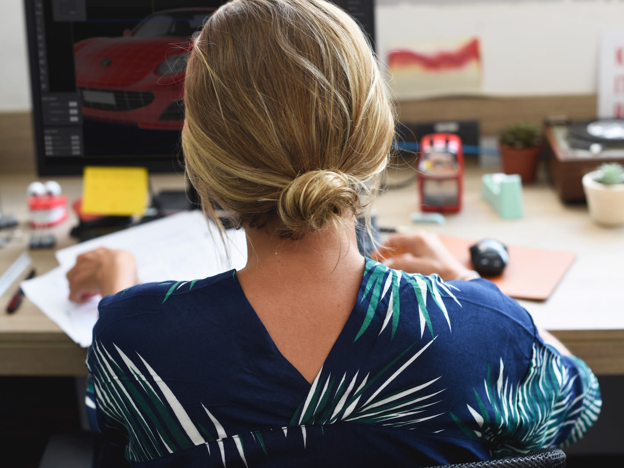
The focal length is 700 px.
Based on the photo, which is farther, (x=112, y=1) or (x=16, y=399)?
(x=16, y=399)

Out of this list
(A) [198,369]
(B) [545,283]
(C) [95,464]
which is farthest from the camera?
(B) [545,283]

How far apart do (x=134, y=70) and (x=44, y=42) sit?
7.0 inches

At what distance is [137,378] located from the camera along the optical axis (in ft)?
2.40

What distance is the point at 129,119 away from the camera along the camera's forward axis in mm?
1325

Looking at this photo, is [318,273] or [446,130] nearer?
[318,273]

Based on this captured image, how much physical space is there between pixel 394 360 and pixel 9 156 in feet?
4.46

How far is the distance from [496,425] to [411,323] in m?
0.17

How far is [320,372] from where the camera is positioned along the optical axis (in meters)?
0.70

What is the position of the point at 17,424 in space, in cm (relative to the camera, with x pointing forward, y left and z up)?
(154, 65, -42)

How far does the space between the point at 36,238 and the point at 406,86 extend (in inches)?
36.0

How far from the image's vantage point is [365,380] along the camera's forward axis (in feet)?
2.32

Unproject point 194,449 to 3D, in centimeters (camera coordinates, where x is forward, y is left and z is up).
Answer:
(73, 12, -23)

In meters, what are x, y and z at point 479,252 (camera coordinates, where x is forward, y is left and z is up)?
(1.16, -0.28, -0.03)

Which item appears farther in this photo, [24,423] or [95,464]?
[24,423]

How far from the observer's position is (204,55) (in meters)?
0.71

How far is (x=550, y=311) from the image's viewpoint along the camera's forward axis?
1.05 metres

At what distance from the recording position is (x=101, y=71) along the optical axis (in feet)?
4.29

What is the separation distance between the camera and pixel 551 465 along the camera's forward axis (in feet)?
2.00

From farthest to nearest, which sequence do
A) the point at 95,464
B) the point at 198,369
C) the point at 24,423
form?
the point at 24,423
the point at 95,464
the point at 198,369

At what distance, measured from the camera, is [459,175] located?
4.62ft

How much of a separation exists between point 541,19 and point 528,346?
1.09m

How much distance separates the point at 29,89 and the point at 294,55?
1.29m
